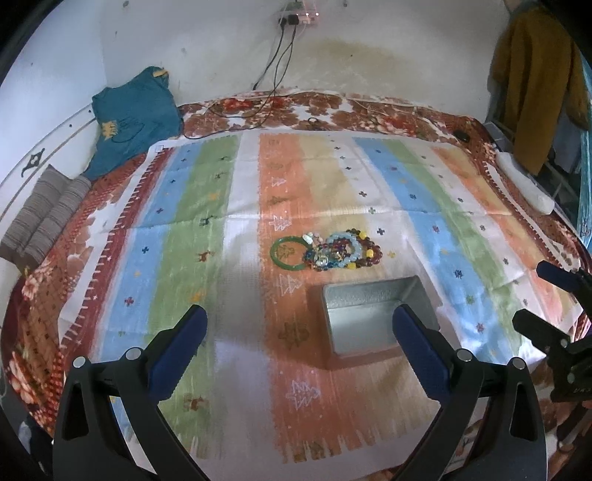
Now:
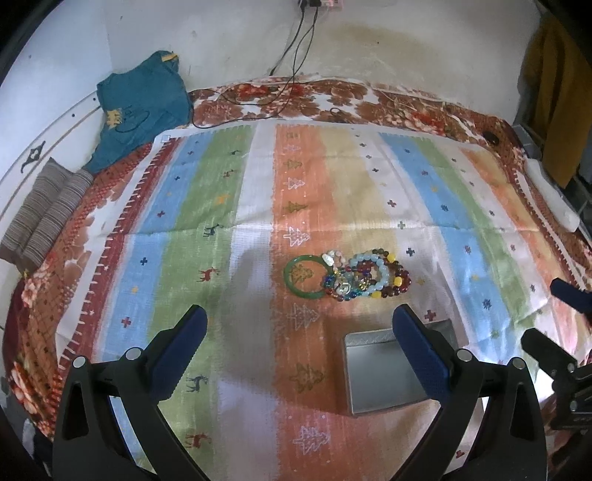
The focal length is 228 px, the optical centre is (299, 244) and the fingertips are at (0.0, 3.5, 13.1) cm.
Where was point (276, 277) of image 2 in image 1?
[263, 254]
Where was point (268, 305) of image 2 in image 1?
[257, 276]
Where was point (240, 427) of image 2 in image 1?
[235, 386]
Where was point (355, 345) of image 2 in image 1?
[335, 307]
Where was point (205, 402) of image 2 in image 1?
[202, 365]
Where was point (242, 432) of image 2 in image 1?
[237, 390]
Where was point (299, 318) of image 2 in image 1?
[284, 286]
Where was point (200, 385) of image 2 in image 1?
[198, 349]
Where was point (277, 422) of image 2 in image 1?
[270, 378]
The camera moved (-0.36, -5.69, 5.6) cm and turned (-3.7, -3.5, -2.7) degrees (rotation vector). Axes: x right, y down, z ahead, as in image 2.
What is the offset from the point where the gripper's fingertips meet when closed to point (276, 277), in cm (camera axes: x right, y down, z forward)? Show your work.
Match in image 1: (263, 254)
Lens distortion: small
With the camera's turn undone = (263, 254) rotated by (3.7, 3.5, 2.7) degrees = (277, 238)
Shift in y = 238 - 277 = -39 px
Pixels from centre = 238 - 244 = -6 px
Depth = (focal length * move down - pixels from centre * move ahead) / shift = (228 * (-5.69) - (-6) * 5.6) / (-39) = (-1297.32 - (-33.6)) / (-39) = -1263.72 / (-39) = 32.4 cm
Right of the camera = (x - centre x) * depth / focal length = (276 - 299) * 32.4 / 228 = -3.3 cm
Down from the camera = (y - centre y) * depth / focal length = (277 - 244) * 32.4 / 228 = 4.7 cm
From the fingertips = (right, down, depth) - fingertips = (-3.3, 4.7, 32.4) - (0.0, 3.5, 13.1) = (-3.3, 1.2, 19.3) cm
Between the fingers? no
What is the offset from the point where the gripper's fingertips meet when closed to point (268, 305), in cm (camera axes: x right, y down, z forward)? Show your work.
Match in image 1: (257, 276)
Lens distortion: small
With the camera's turn undone = (257, 276) rotated by (3.7, 3.5, 2.7) degrees = (270, 259)
Shift in y = 259 - 305 = -46 px
Pixels from centre = 259 - 244 = 15 px
Depth = (focal length * move down - pixels from centre * move ahead) / shift = (228 * (-5.69) - 15 * 5.6) / (-46) = (-1297.32 - 84) / (-46) = -1381.32 / (-46) = 30.0 cm
Right of the camera ~ -4.3 cm
Down from the camera ~ 8.3 cm
From the fingertips = (right, down, depth) - fingertips = (-4.3, 8.3, 30.0) - (0.0, 3.5, 13.1) = (-4.3, 4.8, 16.9) cm
Between the fingers? no
